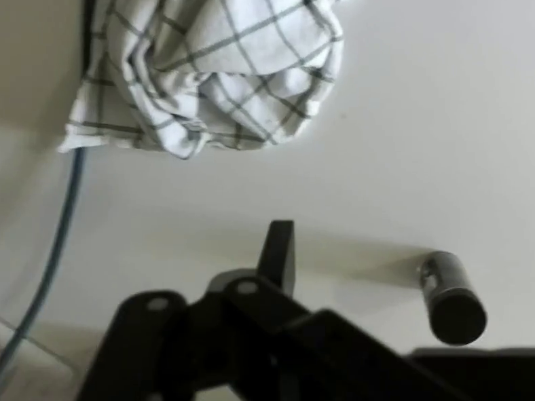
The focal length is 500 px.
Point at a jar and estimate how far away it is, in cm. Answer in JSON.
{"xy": [451, 295], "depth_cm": 38.2}
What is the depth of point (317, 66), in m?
0.409
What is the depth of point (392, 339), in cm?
49.4
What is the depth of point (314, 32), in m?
0.396
